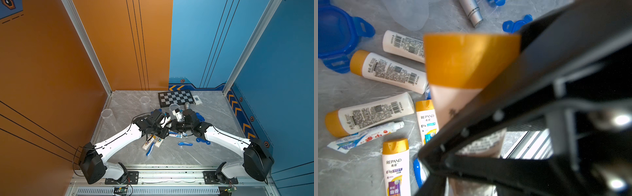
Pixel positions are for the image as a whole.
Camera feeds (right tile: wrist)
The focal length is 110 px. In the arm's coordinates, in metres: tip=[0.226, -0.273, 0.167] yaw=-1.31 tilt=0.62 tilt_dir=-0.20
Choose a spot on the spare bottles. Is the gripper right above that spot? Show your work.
Spare bottles: pixel (389, 71)
Going straight down, the gripper lands at: (450, 126)
Error right in the image ≈ -0.107 m
Error up in the image ≈ 0.098 m
Image right, in the arm's axes = (cos(yaw), sin(yaw)) = (cos(-1.31), sin(-1.31)) = (0.258, -0.966)
Image up, in the arm's axes = (-sin(yaw), cos(yaw)) = (0.966, 0.258)
Move = error right · image right + error up · image up = -0.107 · (0.258, -0.966) + 0.098 · (0.966, 0.258) = (0.067, 0.129) m
Target = tip + move = (0.226, -0.273) + (0.067, 0.129) = (0.293, -0.144) m
Distance to move = √(0.067² + 0.129²) = 0.145 m
Lined up (within 0.02 m)? 0.145 ≥ 0.02, so no
